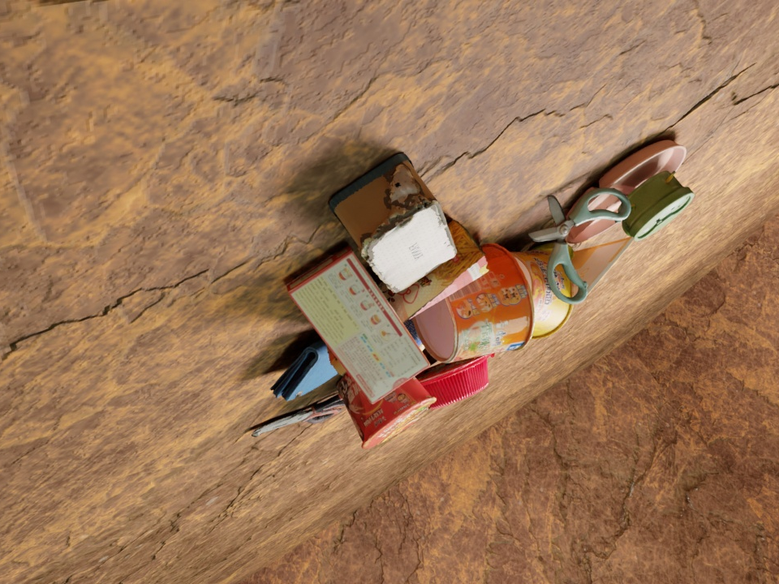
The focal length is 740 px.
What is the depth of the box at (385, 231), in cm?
72.8
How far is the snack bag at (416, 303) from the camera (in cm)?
85.8
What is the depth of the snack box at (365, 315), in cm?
77.3
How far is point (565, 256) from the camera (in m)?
1.045
